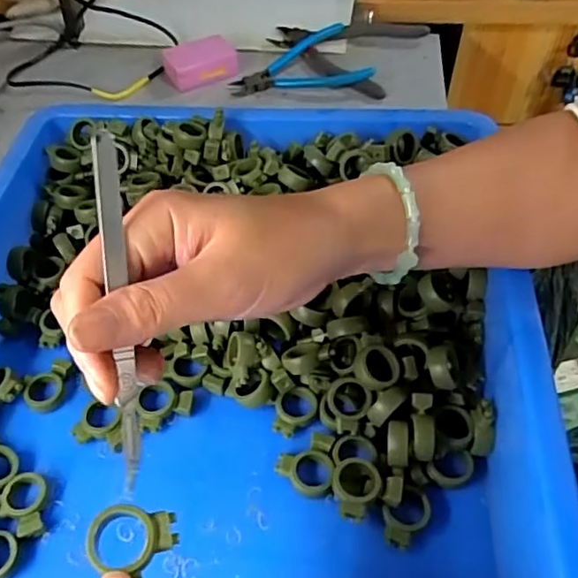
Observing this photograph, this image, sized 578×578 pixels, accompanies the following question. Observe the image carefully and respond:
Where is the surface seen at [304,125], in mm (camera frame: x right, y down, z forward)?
(11, -131, 471)

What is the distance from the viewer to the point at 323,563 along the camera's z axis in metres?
0.32

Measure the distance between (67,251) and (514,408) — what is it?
0.32 meters

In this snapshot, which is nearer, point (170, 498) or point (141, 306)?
point (141, 306)

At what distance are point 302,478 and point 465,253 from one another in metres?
0.16

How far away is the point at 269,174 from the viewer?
0.44 metres

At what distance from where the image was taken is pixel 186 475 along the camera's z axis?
0.35 meters

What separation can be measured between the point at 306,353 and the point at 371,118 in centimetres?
20.2

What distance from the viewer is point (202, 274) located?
221mm

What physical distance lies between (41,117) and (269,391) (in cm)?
30.4

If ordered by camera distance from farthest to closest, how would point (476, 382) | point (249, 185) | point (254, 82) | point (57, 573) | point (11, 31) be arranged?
point (11, 31)
point (254, 82)
point (249, 185)
point (476, 382)
point (57, 573)

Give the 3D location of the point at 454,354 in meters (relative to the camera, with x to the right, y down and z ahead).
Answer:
(0.099, 0.040, 0.359)

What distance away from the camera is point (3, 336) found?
1.350 feet

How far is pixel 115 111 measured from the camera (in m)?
0.48

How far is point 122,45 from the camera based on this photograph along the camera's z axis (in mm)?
721

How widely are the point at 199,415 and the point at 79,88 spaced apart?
44.1 centimetres

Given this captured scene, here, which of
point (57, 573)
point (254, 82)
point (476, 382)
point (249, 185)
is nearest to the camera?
point (57, 573)

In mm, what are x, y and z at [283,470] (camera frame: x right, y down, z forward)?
(-4, 107, 342)

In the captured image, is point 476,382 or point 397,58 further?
point 397,58

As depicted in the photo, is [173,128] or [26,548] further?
[173,128]

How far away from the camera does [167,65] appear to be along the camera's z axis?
0.65 metres

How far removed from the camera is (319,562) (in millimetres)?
318

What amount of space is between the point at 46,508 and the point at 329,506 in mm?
166
